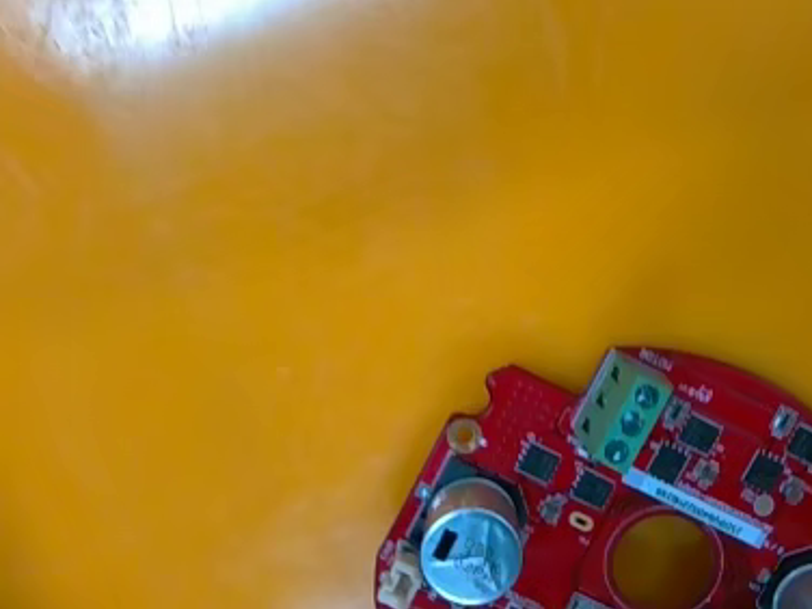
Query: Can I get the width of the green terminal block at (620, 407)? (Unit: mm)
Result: 12 millimetres.
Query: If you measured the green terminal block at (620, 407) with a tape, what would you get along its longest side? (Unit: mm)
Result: 18 millimetres.
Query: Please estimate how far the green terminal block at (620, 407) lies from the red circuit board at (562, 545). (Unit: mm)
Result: 27 millimetres.
